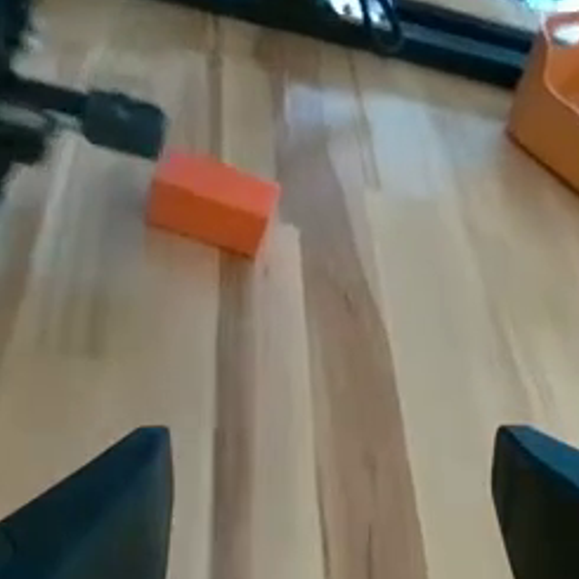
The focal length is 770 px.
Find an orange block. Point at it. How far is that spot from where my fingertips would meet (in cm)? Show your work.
Where the fingertips would meet: pixel (345, 457), depth ≈ 10.9 cm
Orange block: pixel (211, 202), depth ≈ 37.5 cm
Forward = object depth - fingertip depth = 37.5 - 10.9 = 26.6 cm
Right of the fingertips ≈ -3.9 cm
Down from the fingertips ≈ -7.9 cm
Straight-line distance = sqrt(forward^2 + right^2 + down^2) = sqrt(26.6^2 + (-3.9)^2 + (-7.9)^2) = 28.0 cm
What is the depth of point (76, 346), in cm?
32.7
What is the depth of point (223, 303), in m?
0.368
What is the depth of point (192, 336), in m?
0.349
